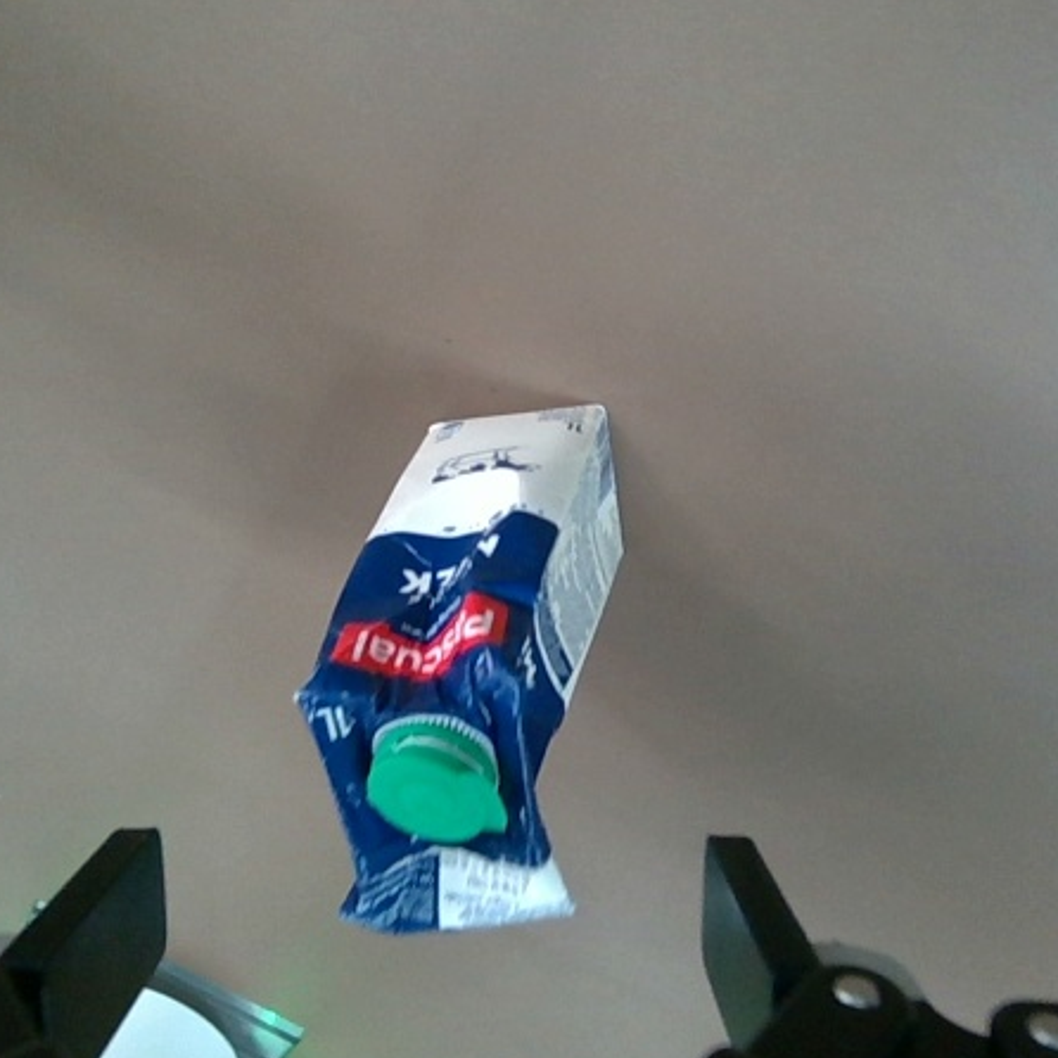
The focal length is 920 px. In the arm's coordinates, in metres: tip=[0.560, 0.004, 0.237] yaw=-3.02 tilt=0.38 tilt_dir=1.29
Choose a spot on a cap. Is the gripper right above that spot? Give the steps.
Cap: pixel (432, 786)
Going straight down, the gripper lands at: (499, 642)
Offset right in the picture: about -0.012 m
Offset up in the picture: about -0.024 m
Picture right, in the arm's axes = (cos(yaw), sin(yaw)) = (cos(-3.02), sin(-3.02)) = (-0.993, -0.121)
Picture up, in the arm's axes = (-sin(yaw), cos(yaw)) = (0.121, -0.993)
Move = offset right * picture right + offset up * picture up = -0.012 * (-0.993, -0.121) + (-0.024) * (0.121, -0.993) = (0.009, 0.025) m
Goal = tip + move = (0.560, 0.004) + (0.009, 0.025) = (0.569, 0.029) m
Length of the move = sqrt(0.009^2 + 0.025^2) = 0.027 m
Lined up (within 0.02 m)? 0.027 >= 0.02, so no
